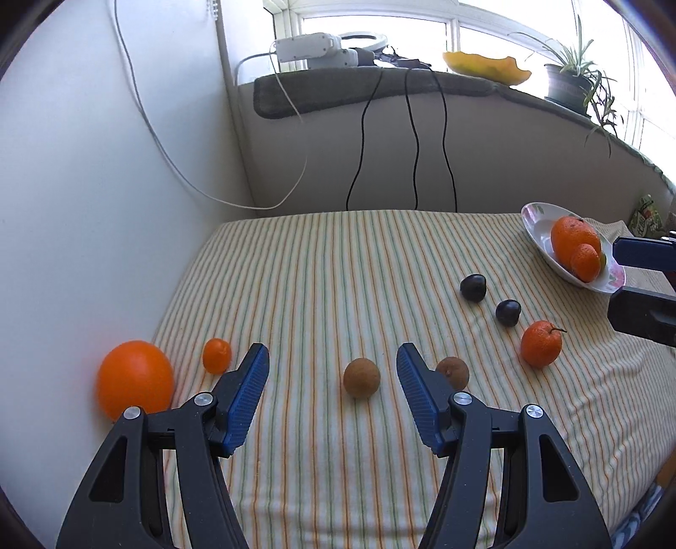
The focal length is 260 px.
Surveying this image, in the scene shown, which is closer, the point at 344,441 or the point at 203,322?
the point at 344,441

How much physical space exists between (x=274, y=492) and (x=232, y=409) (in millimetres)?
99

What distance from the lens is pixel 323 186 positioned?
1.464 ft

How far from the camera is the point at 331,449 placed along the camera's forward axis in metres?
0.14

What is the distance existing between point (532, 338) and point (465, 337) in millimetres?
57

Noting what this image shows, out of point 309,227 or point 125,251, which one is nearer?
point 125,251

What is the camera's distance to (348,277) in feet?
0.80

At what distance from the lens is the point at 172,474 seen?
118mm

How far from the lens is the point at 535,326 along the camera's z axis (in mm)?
155

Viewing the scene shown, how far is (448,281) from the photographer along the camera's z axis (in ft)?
0.75

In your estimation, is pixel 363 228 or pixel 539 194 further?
pixel 539 194

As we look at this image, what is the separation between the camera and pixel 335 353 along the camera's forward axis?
7.42 inches

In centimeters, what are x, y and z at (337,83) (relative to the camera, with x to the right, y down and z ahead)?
(0.7, -31.8, 33.0)

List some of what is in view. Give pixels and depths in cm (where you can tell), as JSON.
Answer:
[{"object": "brown kiwi", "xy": [361, 377], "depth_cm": 15.5}, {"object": "yellow rind", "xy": [486, 66]}, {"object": "potted plant", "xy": [571, 80]}, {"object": "grey-padded sill", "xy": [380, 89], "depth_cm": 32.6}, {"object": "striped cloth", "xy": [338, 262], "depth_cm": 26.0}]

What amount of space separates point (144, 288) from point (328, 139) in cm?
35.4

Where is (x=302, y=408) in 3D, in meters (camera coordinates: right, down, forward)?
(-0.020, 0.086, 0.159)

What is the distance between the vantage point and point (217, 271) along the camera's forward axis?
26.7 cm

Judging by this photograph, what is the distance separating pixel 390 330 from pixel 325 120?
0.35 metres
